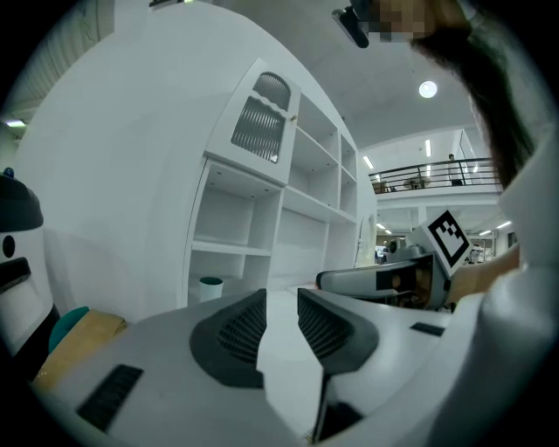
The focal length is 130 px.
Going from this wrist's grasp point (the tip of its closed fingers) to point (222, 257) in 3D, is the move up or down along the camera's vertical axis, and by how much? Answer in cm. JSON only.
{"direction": "down", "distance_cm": 10.1}

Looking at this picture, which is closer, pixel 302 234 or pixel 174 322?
pixel 174 322

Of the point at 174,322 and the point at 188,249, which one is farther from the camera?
the point at 188,249

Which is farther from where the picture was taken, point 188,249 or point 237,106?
point 237,106

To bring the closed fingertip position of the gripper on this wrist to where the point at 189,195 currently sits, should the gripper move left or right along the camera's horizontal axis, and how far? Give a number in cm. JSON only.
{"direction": "left", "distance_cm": 24.2}

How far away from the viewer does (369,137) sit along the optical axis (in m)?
3.700

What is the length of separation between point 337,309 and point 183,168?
0.416m

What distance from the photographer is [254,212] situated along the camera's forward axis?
620mm

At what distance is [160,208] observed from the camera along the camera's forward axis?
265 mm

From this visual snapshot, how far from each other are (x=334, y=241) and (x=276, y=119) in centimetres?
90.7

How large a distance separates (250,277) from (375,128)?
5806mm

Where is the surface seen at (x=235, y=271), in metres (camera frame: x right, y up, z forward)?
(-0.218, -0.227, 0.602)

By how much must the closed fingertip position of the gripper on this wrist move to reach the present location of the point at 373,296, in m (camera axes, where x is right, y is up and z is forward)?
(0.092, -0.024, 0.005)

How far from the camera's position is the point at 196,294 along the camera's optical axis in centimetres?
45.7

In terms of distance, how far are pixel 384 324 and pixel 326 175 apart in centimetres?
87.7

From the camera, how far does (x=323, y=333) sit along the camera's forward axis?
72 millimetres

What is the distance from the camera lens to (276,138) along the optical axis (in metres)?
0.447

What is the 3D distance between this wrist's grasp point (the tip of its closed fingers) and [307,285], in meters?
0.882

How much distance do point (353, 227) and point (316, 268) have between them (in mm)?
418

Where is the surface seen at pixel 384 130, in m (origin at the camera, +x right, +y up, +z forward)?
(3.592, 3.242, 3.255)

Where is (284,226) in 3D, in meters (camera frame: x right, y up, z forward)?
(0.024, -0.013, 0.790)

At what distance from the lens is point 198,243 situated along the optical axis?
33.7 cm

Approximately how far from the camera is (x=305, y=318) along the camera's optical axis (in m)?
0.096

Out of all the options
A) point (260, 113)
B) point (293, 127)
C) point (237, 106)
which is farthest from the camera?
point (293, 127)

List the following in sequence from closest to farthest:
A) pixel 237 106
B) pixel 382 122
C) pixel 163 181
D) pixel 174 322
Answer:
pixel 174 322
pixel 163 181
pixel 237 106
pixel 382 122

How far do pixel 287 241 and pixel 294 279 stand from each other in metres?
0.271

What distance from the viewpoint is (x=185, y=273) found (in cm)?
29.1
